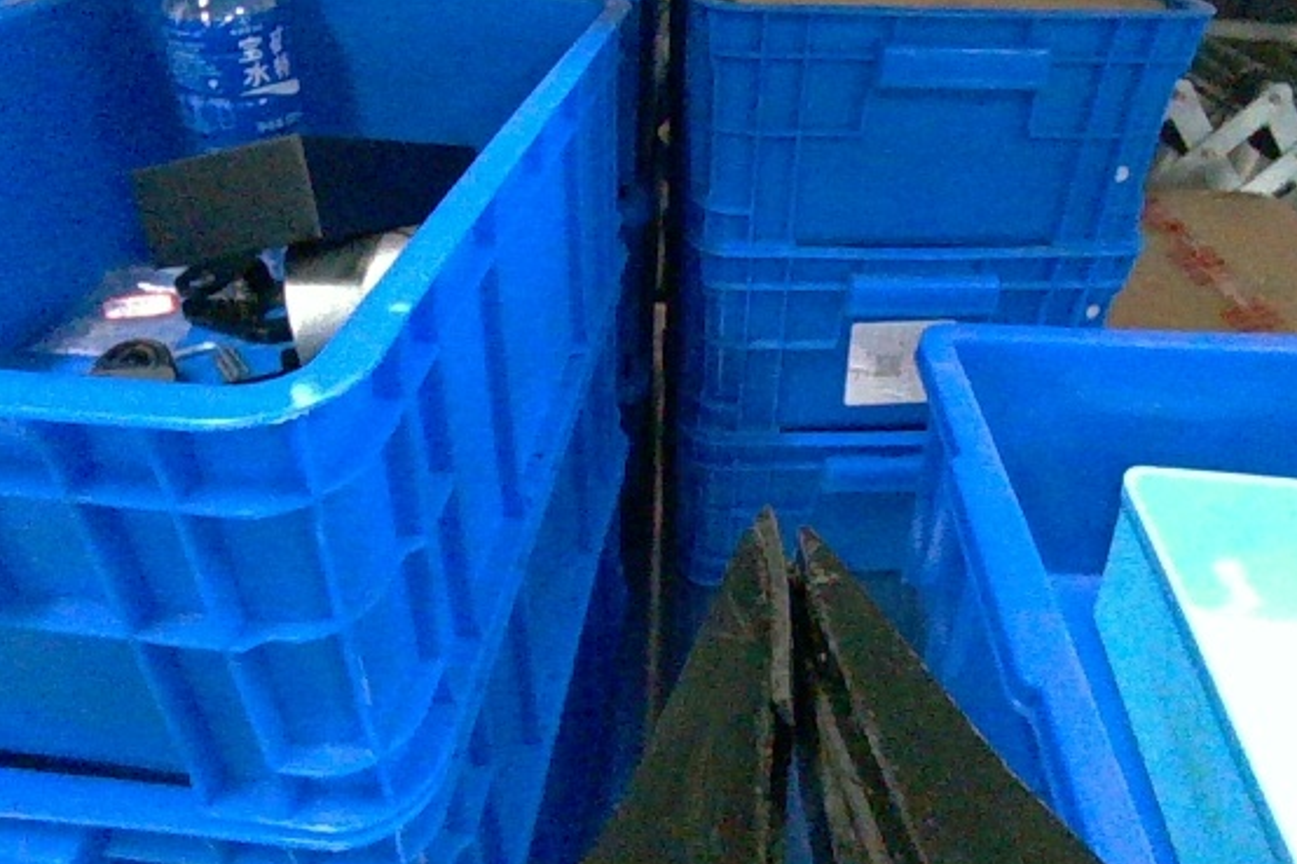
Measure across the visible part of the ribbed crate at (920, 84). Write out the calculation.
Actual size: about 30.7 cm
Endpoints: (682, 78), (1171, 91)
Apparent size = sqrt((1171 - 682)^2 + (91 - 78)^2) = 489 px
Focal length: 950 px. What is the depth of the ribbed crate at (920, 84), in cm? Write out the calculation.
Depth = focal length * actual size / apparent size = 950 * 30.7 / 489 = 59.6 cm
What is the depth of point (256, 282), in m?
0.535
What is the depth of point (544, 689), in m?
0.490
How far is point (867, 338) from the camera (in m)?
0.668
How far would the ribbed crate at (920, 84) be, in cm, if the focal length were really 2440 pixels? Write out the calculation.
Depth = focal length * actual size / apparent size = 2440 * 30.7 / 489 = 153.2 cm
